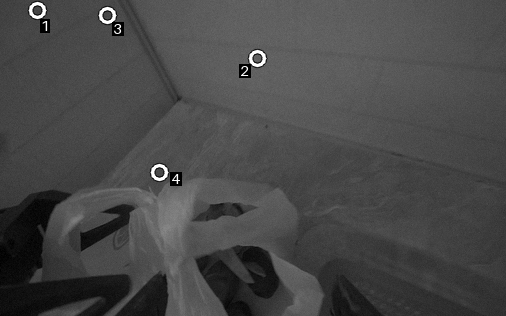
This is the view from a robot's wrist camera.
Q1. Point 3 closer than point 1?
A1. no

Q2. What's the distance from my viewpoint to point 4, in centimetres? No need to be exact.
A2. 56 cm

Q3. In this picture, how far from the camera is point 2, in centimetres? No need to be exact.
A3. 50 cm

